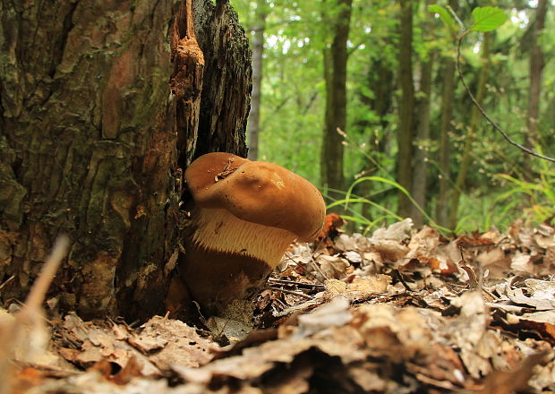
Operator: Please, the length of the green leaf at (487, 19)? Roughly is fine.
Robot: 0.04 m.
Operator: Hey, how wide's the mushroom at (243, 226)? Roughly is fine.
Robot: 0.11 m.
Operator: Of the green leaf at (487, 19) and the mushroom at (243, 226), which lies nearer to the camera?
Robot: The mushroom.
